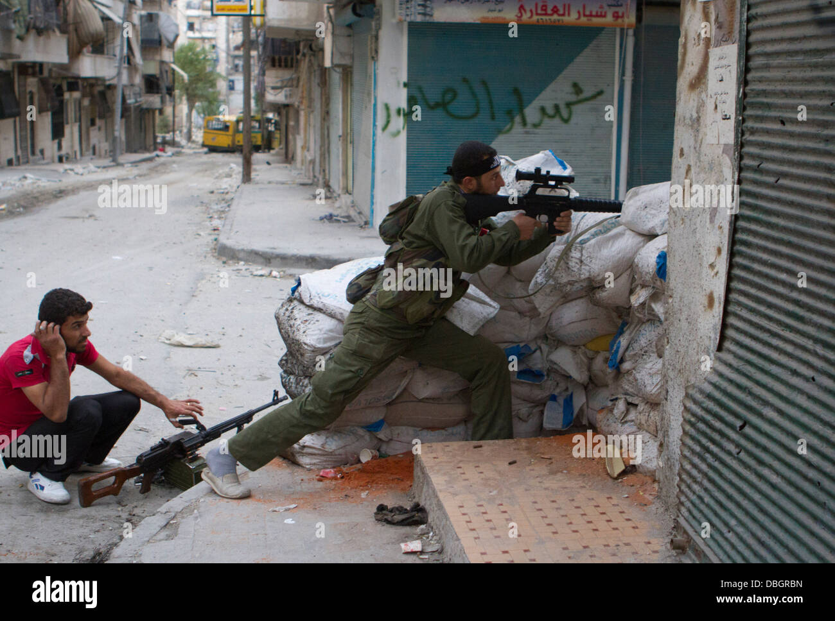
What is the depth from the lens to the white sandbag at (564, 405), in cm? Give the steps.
Edge pixels: (574, 381), (546, 430)
Real size parallel to the image plane ≈ 27.6 cm
Size in pixels = √((574 − 546)² + (430 − 381)²) = 56 px
Focal length ≈ 850 px
Distance = focal length × real size ÷ size in pixels = 850 × 27.6 ÷ 56 = 418.9 cm
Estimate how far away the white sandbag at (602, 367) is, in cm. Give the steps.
Edge pixels: (603, 352), (603, 386)
Real size parallel to the image plane ≈ 16.1 cm
Size in pixels = 386 − 352 = 34 px
Distance = focal length × real size ÷ size in pixels = 850 × 16.1 ÷ 34 = 402.5 cm
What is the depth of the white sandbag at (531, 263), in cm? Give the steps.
Edge pixels: (509, 271), (553, 245)
Real size parallel to the image plane ≈ 24.1 cm
Size in pixels = √((553 − 509)² + (271 − 245)²) = 51 px
Distance = focal length × real size ÷ size in pixels = 850 × 24.1 ÷ 51 = 401.7 cm
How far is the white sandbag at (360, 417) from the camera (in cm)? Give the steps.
Edge pixels: (328, 425), (383, 418)
Real size parallel to the image plane ≈ 26.0 cm
Size in pixels = √((383 − 328)² + (425 − 418)²) = 55 px
Distance = focal length × real size ÷ size in pixels = 850 × 26.0 ÷ 55 = 401.8 cm
